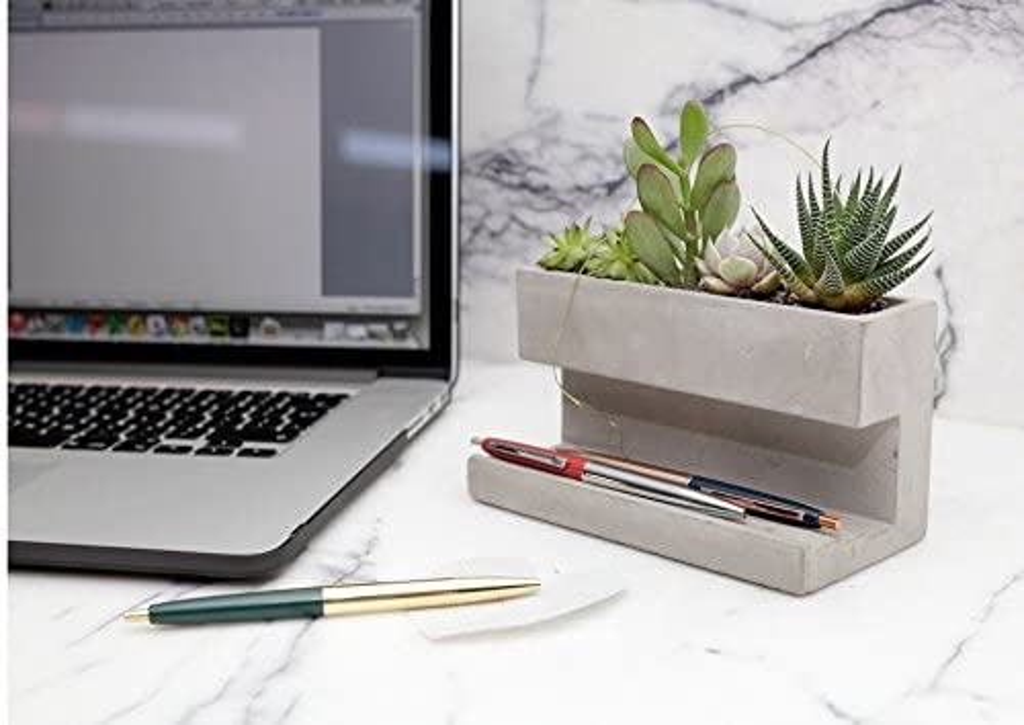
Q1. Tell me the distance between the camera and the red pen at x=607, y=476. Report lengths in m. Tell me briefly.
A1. About 0.868 metres.

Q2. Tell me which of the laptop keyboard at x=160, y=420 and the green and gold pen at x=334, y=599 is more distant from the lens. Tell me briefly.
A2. The laptop keyboard, by depth.

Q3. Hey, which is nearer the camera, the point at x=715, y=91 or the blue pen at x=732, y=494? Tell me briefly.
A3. Should be the blue pen at x=732, y=494.

